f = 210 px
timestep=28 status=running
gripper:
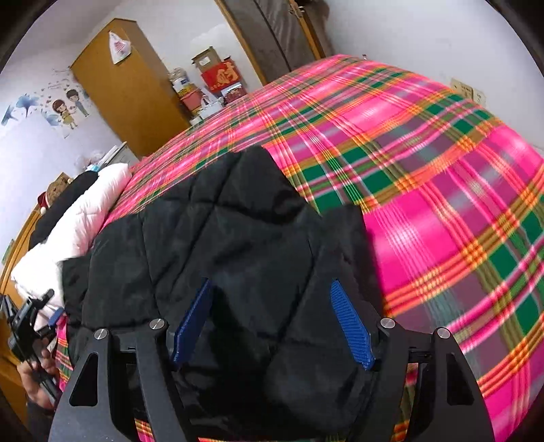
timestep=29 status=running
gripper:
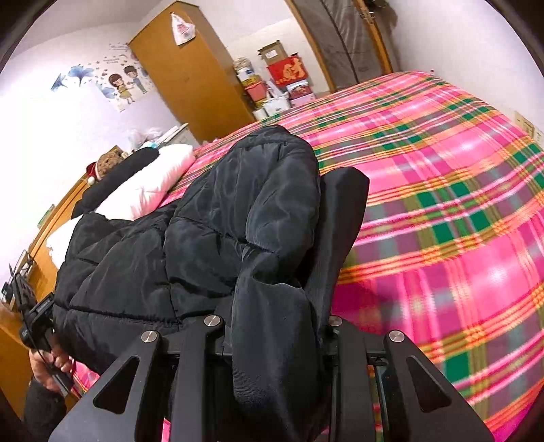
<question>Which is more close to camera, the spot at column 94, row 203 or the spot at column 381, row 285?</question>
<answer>spot at column 381, row 285</answer>
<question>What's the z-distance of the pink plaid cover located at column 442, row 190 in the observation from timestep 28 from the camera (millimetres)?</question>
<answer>200</answer>
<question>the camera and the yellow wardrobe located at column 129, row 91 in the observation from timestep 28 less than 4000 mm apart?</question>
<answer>Yes.</answer>
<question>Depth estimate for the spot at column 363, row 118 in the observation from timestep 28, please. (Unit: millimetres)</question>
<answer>355</answer>
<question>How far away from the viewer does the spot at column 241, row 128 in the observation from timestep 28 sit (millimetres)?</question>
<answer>624</answer>
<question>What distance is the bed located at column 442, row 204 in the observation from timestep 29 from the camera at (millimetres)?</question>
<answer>261</answer>
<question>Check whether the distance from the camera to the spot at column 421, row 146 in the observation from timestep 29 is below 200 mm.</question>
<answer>No.</answer>
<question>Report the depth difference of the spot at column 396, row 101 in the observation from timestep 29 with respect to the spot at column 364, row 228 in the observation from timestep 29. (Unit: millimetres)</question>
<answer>206</answer>
